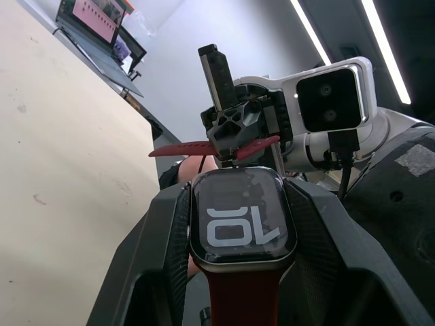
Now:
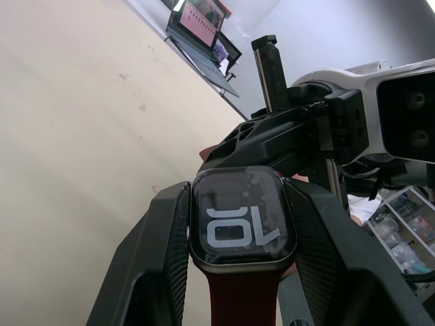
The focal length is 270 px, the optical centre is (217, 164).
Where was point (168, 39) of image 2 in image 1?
[58, 30]
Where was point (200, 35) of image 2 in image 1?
[97, 30]
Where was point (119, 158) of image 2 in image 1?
out of view
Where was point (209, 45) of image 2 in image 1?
[109, 41]
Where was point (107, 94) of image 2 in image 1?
out of view
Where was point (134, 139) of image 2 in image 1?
[10, 145]
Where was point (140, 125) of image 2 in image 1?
[18, 129]
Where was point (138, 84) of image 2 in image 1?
[16, 82]
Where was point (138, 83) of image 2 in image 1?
[16, 81]
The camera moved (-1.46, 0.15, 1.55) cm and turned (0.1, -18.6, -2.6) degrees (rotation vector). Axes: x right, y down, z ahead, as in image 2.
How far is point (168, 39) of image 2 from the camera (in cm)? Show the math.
In image 1: (58, 30)
Lens distortion: small
Corrected for the turn = (58, 30) rotated by (-0.1, 18.6, 2.6) degrees = (165, 42)
Disparity in x = 165 − 168 = -3 px, too small to triangulate
Estimated depth ≈ 88.7 cm
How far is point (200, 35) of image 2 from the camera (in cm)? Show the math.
In image 1: (97, 30)
Lens distortion: small
Corrected for the turn = (97, 30) rotated by (-0.1, 18.6, 2.6) degrees = (197, 38)
Disparity in x = 197 − 200 = -3 px, too small to triangulate
Estimated depth ≈ 107.3 cm
